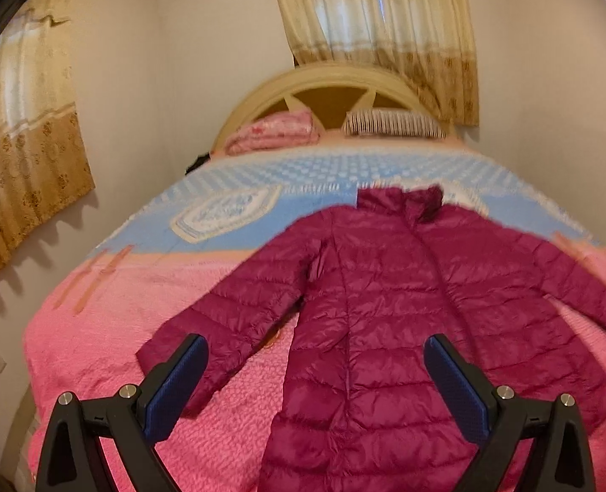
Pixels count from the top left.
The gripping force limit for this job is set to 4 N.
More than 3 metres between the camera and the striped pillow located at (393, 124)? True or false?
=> False
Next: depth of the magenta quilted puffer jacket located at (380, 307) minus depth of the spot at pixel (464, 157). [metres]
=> -0.71
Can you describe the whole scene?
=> A bedroom with pale walls holds a bed covered in pink and blue, with a rounded headboard at the far end. A magenta quilted jacket lies across the bed, and a striped pillow and a pink patterned bundle sit near the headboard. Beige and gold curtains hang on the left and at the back, and two dark gripper jaws with blue pads reach in from the bottom.
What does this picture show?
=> A magenta puffer jacket is spread out on a bed, with two gripper jaws in front of it.
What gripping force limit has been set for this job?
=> The gripping force limit is 4 N.
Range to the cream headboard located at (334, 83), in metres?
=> 1.58
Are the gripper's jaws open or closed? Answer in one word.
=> Open
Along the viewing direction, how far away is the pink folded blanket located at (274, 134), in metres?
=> 1.42
